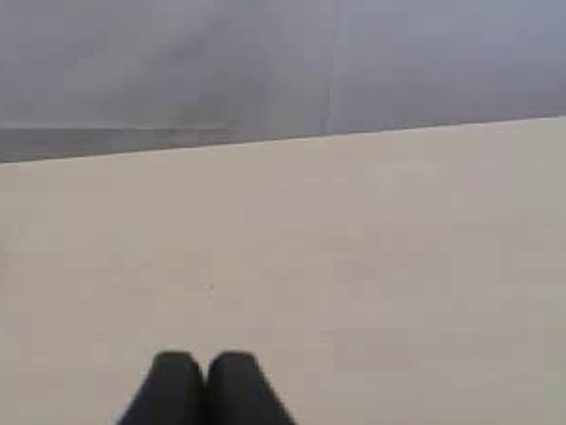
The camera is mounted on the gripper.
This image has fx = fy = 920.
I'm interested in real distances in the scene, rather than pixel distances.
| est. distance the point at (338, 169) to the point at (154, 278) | 18 cm |
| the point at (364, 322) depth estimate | 49 cm |
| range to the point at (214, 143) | 85 cm |
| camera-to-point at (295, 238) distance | 58 cm |
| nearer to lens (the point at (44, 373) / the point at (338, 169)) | The point at (44, 373) |
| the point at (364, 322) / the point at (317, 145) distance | 24 cm |
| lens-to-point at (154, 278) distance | 54 cm |
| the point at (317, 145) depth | 71 cm |
